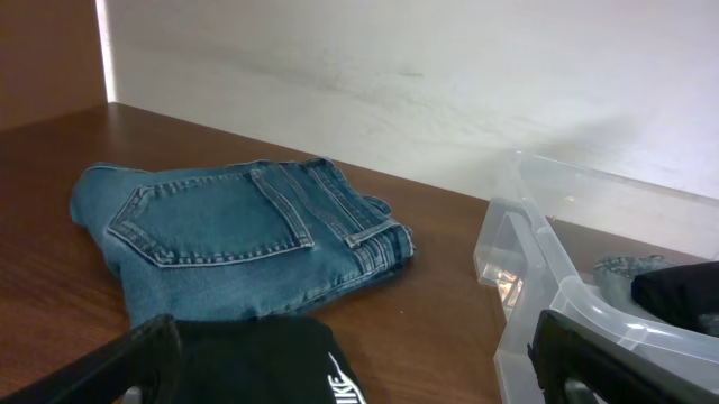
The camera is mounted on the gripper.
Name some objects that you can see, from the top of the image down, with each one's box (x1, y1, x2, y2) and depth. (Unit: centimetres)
- clear plastic bin: [474, 152, 719, 404]; 42.8 cm
- blue denim jeans: [71, 158, 413, 325]; 31.9 cm
- gray cloth: [594, 256, 719, 337]; 42.6 cm
- black garment: [631, 263, 719, 333]; 35.3 cm
- black garment: [0, 315, 366, 404]; 24.6 cm
- black cloth: [174, 316, 366, 404]; 24.7 cm

